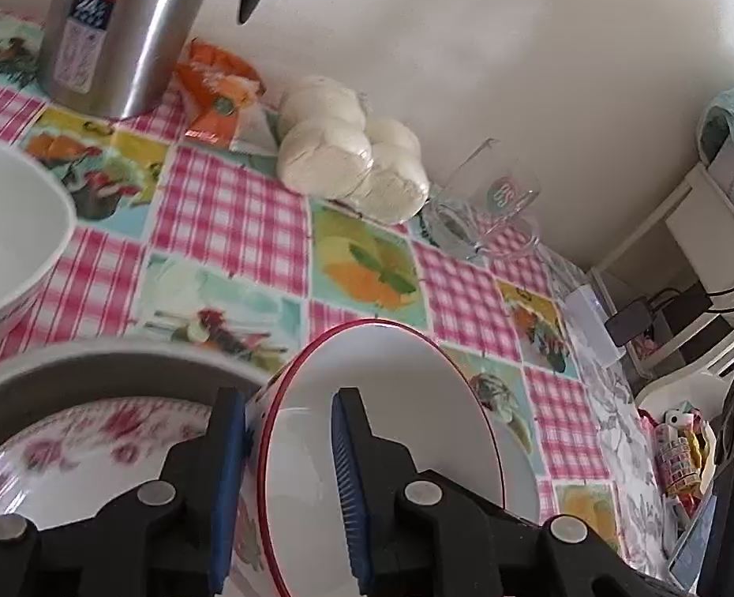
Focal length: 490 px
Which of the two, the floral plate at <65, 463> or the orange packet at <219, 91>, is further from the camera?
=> The orange packet
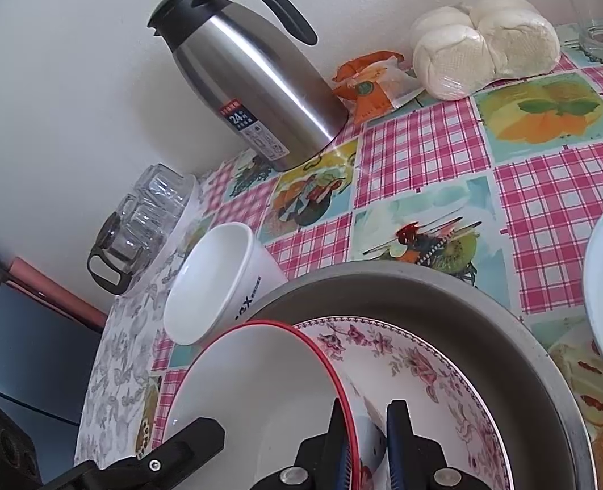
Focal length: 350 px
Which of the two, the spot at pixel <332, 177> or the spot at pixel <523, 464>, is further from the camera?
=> The spot at pixel <332, 177>
